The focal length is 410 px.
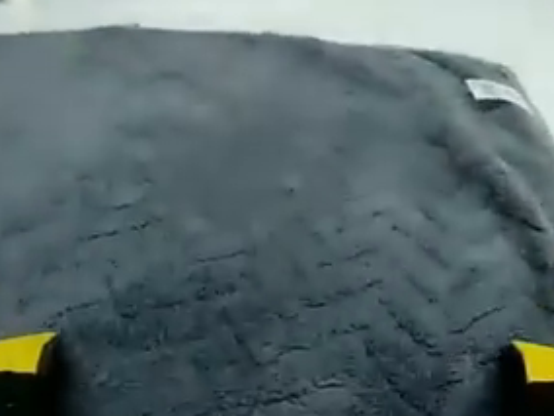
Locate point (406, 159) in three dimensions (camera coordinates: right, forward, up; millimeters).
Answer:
(65, 198, 23)

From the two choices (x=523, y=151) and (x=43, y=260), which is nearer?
(x=43, y=260)

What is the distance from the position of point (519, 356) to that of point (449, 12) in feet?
1.565

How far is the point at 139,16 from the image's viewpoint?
17.58 inches

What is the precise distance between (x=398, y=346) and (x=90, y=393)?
3.80 inches

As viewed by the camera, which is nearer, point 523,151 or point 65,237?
point 65,237

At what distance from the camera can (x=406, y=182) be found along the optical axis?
184 mm

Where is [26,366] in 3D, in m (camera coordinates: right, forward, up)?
(-0.066, 0.090, -0.045)

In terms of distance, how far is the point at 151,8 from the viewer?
1.545 feet

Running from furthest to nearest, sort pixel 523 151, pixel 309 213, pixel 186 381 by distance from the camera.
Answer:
pixel 523 151 → pixel 309 213 → pixel 186 381

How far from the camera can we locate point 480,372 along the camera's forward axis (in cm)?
11.2

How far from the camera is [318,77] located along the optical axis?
0.901 feet

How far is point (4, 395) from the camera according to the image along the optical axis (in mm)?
77

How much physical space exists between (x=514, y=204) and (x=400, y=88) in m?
0.122

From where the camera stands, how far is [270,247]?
15.7 centimetres

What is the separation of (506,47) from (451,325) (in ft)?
1.139

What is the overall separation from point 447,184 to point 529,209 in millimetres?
41

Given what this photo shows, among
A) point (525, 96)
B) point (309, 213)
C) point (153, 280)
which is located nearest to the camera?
point (153, 280)

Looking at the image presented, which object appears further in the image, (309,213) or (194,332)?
(309,213)

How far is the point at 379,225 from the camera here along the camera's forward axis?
164 mm

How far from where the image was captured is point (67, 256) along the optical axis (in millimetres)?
151

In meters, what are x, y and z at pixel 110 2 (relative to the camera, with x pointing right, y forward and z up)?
(-0.254, 0.532, 0.304)

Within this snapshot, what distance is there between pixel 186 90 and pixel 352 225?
0.519 ft
